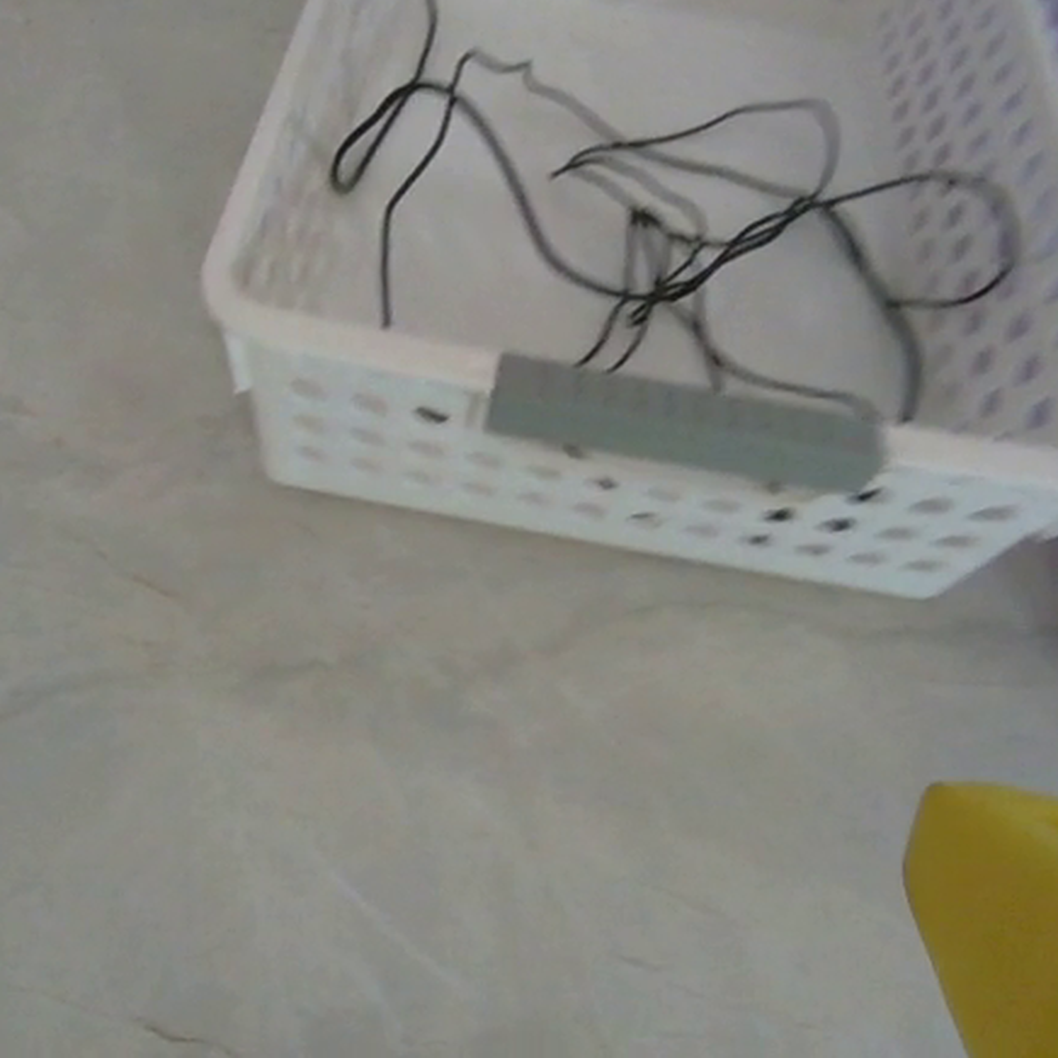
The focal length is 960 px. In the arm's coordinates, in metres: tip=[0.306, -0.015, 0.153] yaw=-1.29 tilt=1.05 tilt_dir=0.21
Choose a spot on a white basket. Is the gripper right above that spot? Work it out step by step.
White basket: pixel (365, 357)
Where the gripper would land: (360, 992)
Error right in the picture ≈ -0.006 m
Error up in the picture ≈ 0.104 m
Picture right, in the arm's axes = (cos(yaw), sin(yaw)) = (cos(-1.29), sin(-1.29)) = (0.277, -0.961)
Picture up, in the arm's axes = (-sin(yaw), cos(yaw)) = (0.961, 0.277)
Move = error right × picture right + error up × picture up = -0.006 × (0.277, -0.961) + 0.104 × (0.961, 0.277) = (0.098, 0.035) m
Goal = tip + move = (0.306, -0.015) + (0.098, 0.035) = (0.404, 0.020) m
Distance to move = √(0.098² + 0.035²) = 0.104 m
Lined up (within 0.02 m)? 0.104 ≥ 0.02, so no
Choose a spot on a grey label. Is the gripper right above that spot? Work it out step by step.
Grey label: pixel (678, 425)
Where the gripper would land: (360, 992)
Error right in the picture ≈ 0.056 m
Error up in the picture ≈ 0.091 m
Picture right, in the arm's axes = (cos(yaw), sin(yaw)) = (cos(-1.29), sin(-1.29)) = (0.277, -0.961)
Picture up, in the arm's axes = (-sin(yaw), cos(yaw)) = (0.961, 0.277)
Move = error right × picture right + error up × picture up = 0.056 × (0.277, -0.961) + 0.091 × (0.961, 0.277) = (0.103, -0.029) m
Goal = tip + move = (0.306, -0.015) + (0.103, -0.029) = (0.409, -0.044) m
Distance to move = √(0.103² + (-0.029)²) = 0.107 m
Lined up (within 0.02 m)? 0.107 ≥ 0.02, so no
